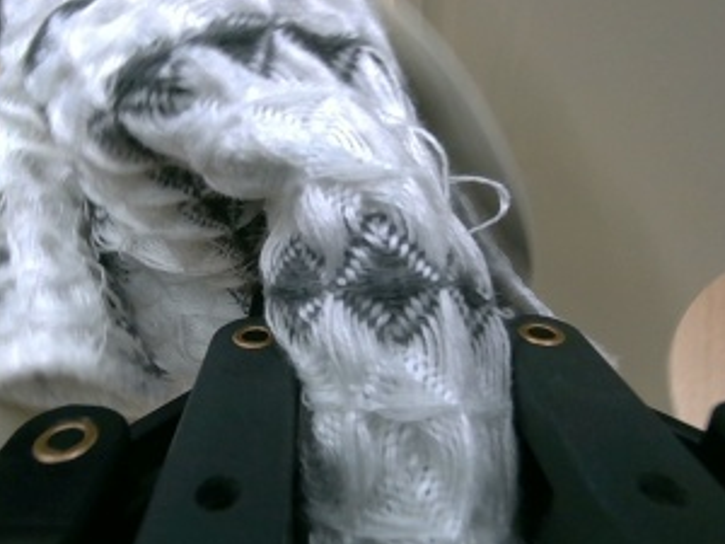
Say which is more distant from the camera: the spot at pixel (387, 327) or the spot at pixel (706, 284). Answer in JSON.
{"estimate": "spot at pixel (706, 284)"}

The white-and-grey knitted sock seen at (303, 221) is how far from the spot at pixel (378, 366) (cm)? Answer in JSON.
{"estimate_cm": 2.3}

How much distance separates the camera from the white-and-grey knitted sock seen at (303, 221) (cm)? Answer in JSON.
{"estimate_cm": 7.3}

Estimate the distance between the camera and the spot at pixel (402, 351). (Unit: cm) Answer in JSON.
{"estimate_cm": 6.8}

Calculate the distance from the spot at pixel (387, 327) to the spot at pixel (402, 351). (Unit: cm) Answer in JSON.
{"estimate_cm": 0.4}

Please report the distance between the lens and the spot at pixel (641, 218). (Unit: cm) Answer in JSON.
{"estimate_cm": 24.0}

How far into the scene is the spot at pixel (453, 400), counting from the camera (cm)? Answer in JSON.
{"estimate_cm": 6.6}

